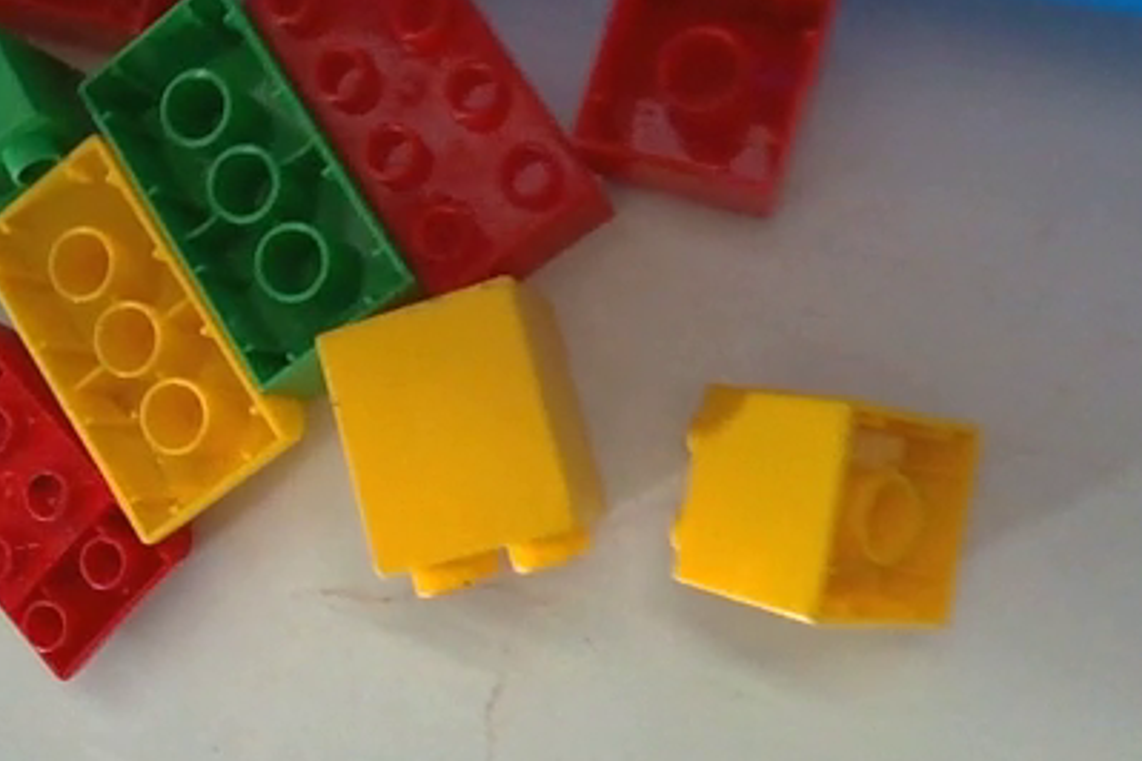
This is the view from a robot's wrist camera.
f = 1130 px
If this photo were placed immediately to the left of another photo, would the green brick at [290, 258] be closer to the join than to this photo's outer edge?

No

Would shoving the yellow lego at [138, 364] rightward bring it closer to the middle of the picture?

Yes

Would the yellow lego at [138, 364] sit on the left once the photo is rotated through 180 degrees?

No

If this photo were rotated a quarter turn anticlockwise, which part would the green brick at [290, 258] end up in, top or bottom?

Bottom

